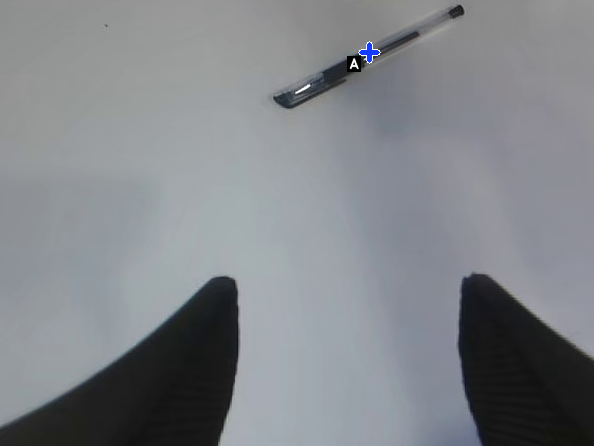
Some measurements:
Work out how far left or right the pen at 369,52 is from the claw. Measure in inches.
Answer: right: 0.7
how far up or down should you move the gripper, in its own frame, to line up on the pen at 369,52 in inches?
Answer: up: 0.8
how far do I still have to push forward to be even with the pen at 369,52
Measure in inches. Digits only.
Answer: 11.0
